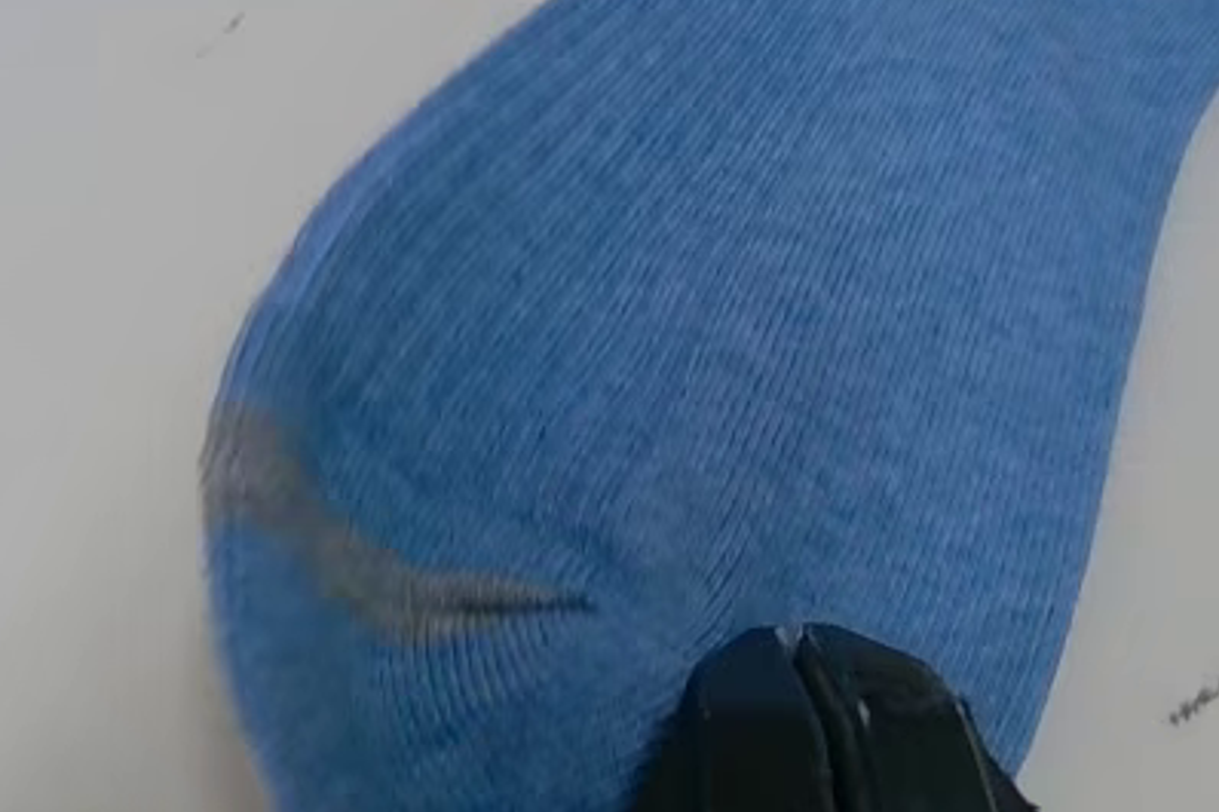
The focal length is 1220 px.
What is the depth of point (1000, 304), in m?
0.121
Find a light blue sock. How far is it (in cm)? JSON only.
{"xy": [718, 320], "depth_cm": 11.2}
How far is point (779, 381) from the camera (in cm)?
11.0
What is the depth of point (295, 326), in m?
0.099
